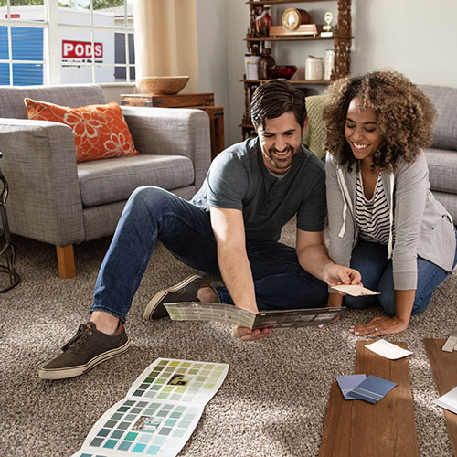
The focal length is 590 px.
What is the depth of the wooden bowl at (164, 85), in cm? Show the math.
Edge pixels: (138, 83), (188, 82)
True size: about 32.8 cm
Size in the image = sqrt((188 - 138)^2 + (83 - 82)^2) = 50 px
Distance from the camera = focal length * true size / size in the image = 590 * 32.8 / 50 = 387.0 cm
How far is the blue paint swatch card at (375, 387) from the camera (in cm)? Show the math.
Edge pixels: (348, 395), (396, 384)
True size: about 13.0 cm
Size in the image = sqrt((396 - 348)^2 + (395 - 384)^2) = 49 px
Distance from the camera = focal length * true size / size in the image = 590 * 13.0 / 49 = 156.5 cm
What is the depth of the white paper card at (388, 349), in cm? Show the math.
Edge pixels: (364, 346), (412, 352)
True size: about 15.0 cm
Size in the image = sqrt((412 - 364)^2 + (352 - 346)^2) = 48 px
Distance from the camera = focal length * true size / size in the image = 590 * 15.0 / 48 = 184.4 cm
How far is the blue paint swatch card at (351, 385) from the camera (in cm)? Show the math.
Edge pixels: (335, 377), (366, 377)
True size: about 8.4 cm
Size in the image = 366 - 335 = 31 px
Distance from the camera = focal length * true size / size in the image = 590 * 8.4 / 31 = 159.9 cm
